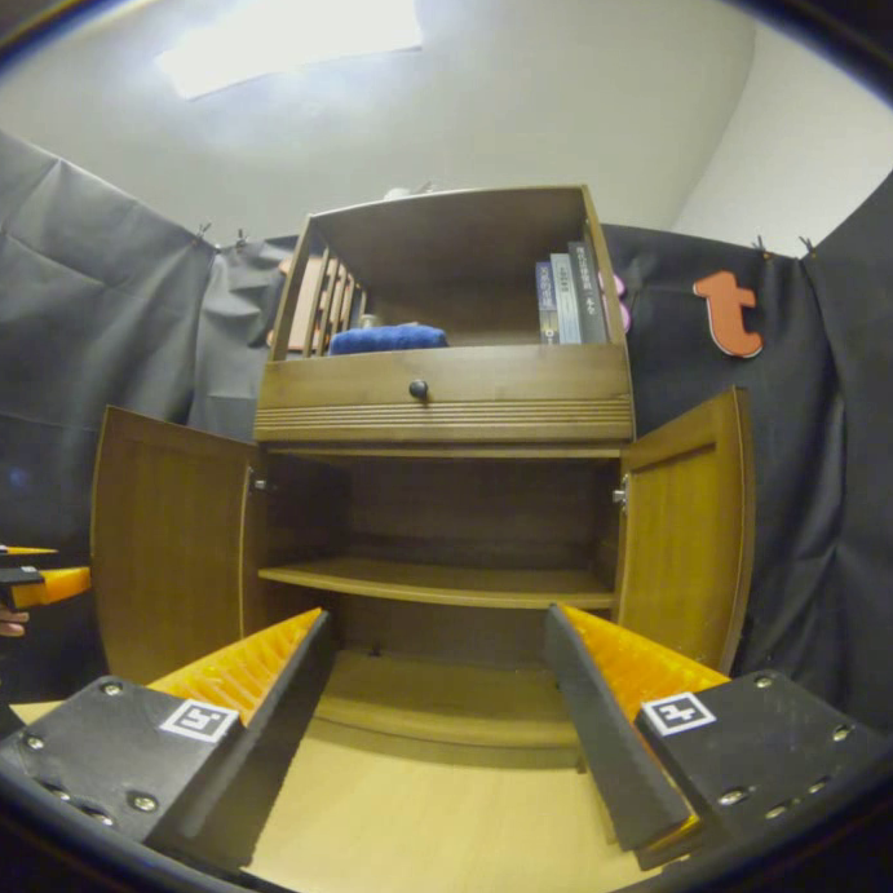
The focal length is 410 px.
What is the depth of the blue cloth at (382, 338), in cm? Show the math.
True size ≈ 18.4 cm
Edge pixels: (330, 343), (445, 334)
Apparent size = √((445 - 330)² + (343 - 334)²) = 115 px
Depth = focal length · true size / apparent size = 410 · 18.4 / 115 = 65.6 cm
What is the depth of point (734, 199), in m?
1.290
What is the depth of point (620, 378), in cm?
50.7
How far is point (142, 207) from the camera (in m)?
0.712
